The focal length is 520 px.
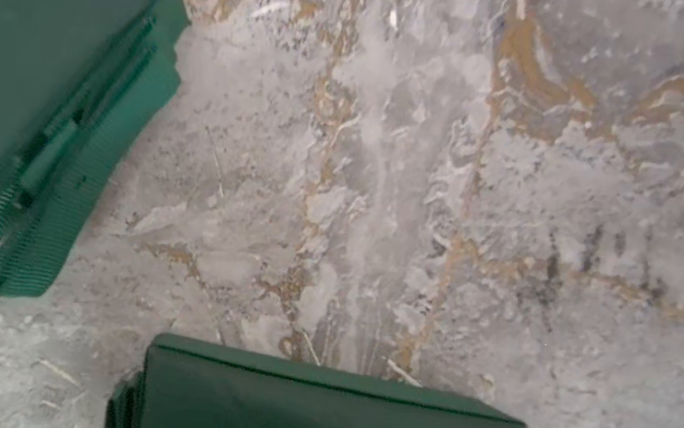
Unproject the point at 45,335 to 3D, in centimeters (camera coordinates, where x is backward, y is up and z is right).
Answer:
(-12.0, -3.0, -7.8)

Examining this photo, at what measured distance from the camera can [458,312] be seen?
14.9 centimetres

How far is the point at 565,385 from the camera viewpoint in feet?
0.506

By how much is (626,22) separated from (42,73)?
5.87 inches

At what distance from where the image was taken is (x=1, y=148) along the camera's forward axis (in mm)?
91

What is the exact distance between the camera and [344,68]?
148 millimetres

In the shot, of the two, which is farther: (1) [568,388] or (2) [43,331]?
(1) [568,388]

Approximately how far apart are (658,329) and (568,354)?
0.077 feet

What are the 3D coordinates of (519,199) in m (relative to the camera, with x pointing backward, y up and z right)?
(-0.156, 0.003, 0.043)

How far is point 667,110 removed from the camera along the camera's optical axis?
168mm

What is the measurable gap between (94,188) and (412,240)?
0.083 metres

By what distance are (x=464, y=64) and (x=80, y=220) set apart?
4.22 inches

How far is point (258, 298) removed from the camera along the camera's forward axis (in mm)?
136

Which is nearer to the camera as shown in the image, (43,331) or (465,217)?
(43,331)

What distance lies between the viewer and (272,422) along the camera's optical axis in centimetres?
11.4

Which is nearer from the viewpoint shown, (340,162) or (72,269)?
(72,269)

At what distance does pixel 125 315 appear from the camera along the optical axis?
0.126 metres

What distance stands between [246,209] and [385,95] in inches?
1.83

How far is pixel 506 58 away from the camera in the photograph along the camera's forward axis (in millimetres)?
159

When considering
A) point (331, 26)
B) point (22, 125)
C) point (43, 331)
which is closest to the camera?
point (22, 125)

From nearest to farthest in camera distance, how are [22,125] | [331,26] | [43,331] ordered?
[22,125]
[43,331]
[331,26]

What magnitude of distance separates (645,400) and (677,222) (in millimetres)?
44

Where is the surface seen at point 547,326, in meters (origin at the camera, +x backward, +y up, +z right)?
(-0.155, -0.028, 0.050)
